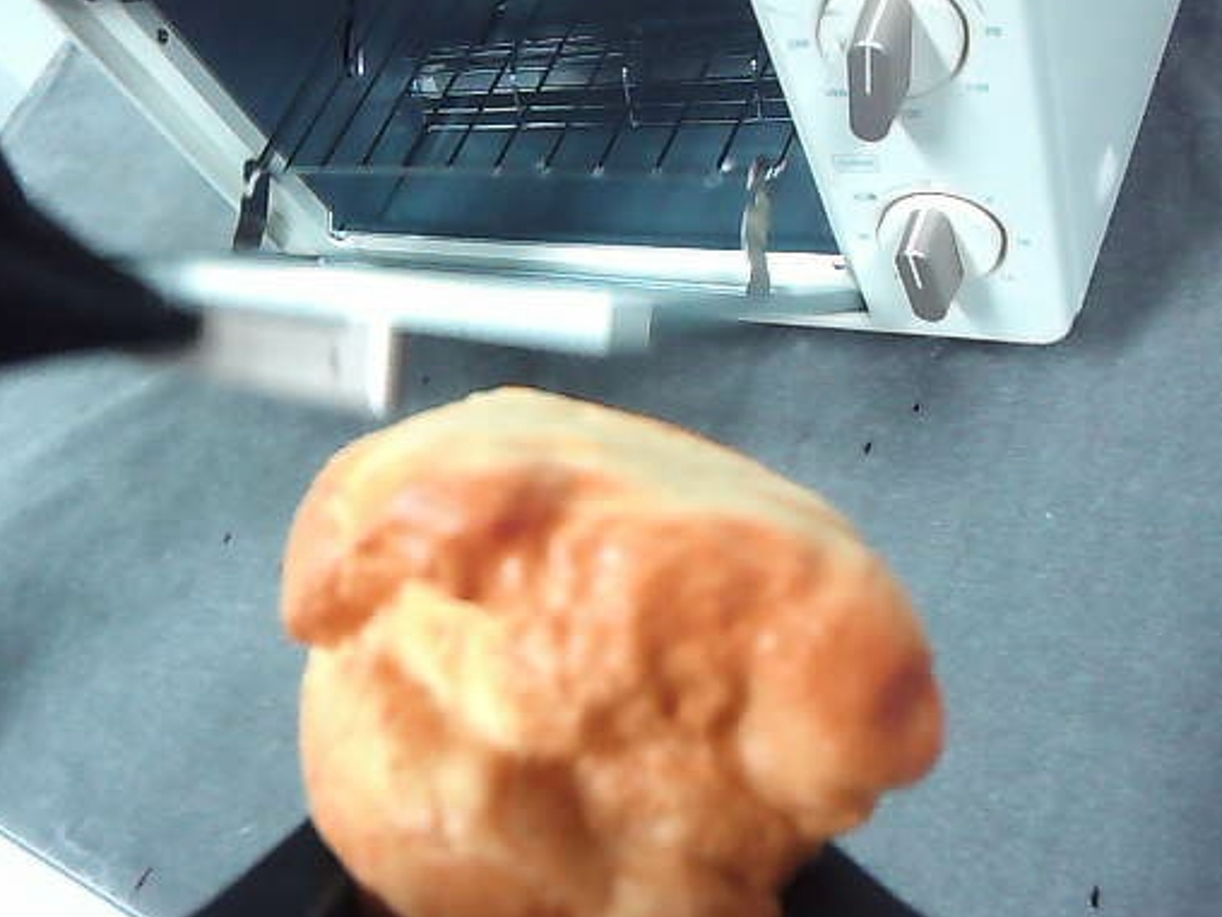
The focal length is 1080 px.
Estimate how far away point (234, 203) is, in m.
0.515
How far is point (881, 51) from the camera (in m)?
0.252
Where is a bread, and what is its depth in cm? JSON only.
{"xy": [600, 713], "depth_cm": 7.6}
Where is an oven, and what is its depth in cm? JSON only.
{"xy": [1057, 160], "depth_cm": 28.7}
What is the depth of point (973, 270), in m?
0.327
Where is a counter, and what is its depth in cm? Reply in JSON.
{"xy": [1105, 569], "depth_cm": 33.4}
